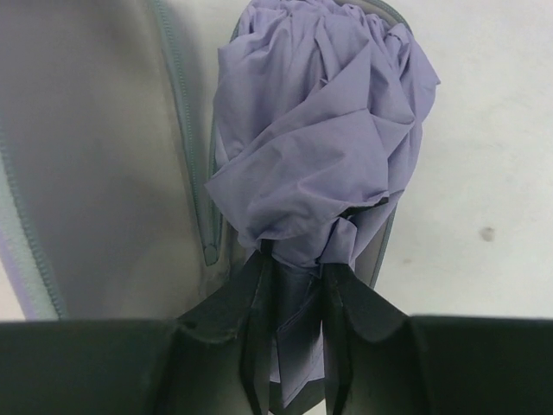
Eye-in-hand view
the surface at x=84, y=129 or the surface at x=454, y=181 nearer to camera
The surface at x=84, y=129 and the surface at x=454, y=181 differ in depth, and the closer of them is the surface at x=84, y=129.
The surface at x=515, y=34 — depth?
The camera is separated from the surface at x=515, y=34 by 16.6 centimetres.
The surface at x=382, y=243 and the surface at x=245, y=394: which is further from the camera?
Comparing the surface at x=245, y=394 and the surface at x=382, y=243, the more distant object is the surface at x=382, y=243.
Which is closer: the surface at x=289, y=186, the surface at x=528, y=198?
Weighing the surface at x=289, y=186 against the surface at x=528, y=198 for camera distance, the nearer is the surface at x=289, y=186.
For the log: distance between the surface at x=454, y=181 and the surface at x=289, y=186?
The surface at x=289, y=186 lies at a distance from the surface at x=454, y=181 of about 12.9 centimetres.
